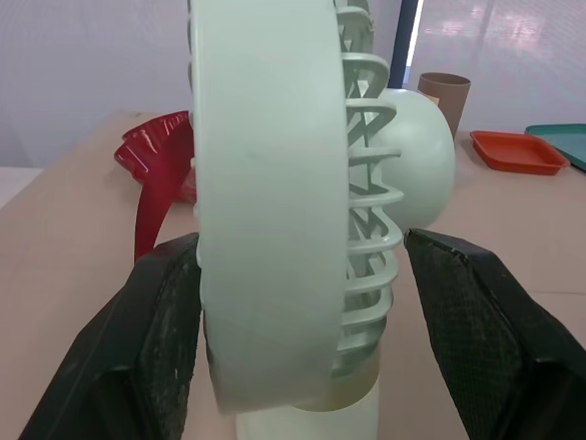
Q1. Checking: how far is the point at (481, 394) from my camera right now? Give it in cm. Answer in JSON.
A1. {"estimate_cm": 6.8}

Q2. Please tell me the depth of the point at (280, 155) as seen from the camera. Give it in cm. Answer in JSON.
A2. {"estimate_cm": 7.1}

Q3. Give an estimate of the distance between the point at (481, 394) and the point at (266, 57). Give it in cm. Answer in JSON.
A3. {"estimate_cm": 7.1}

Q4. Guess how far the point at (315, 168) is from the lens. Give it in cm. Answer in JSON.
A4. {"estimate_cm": 7.1}

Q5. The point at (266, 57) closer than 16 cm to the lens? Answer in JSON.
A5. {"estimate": true}

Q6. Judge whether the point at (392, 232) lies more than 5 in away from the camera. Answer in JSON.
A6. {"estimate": false}

